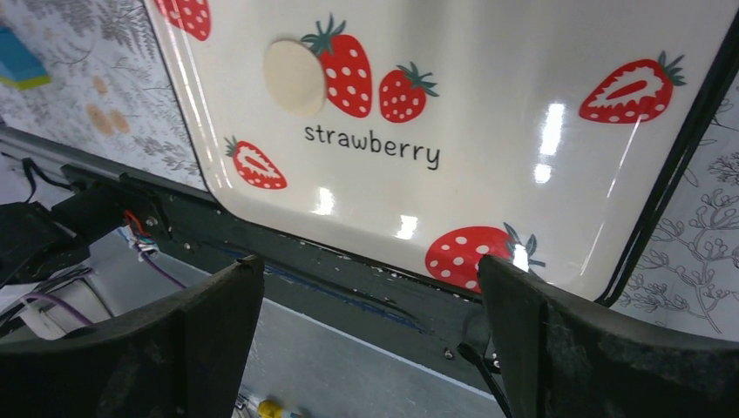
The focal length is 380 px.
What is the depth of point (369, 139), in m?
0.27
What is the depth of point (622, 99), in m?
0.18
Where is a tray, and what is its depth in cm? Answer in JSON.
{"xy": [430, 134], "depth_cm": 24.4}
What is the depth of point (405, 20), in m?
0.21
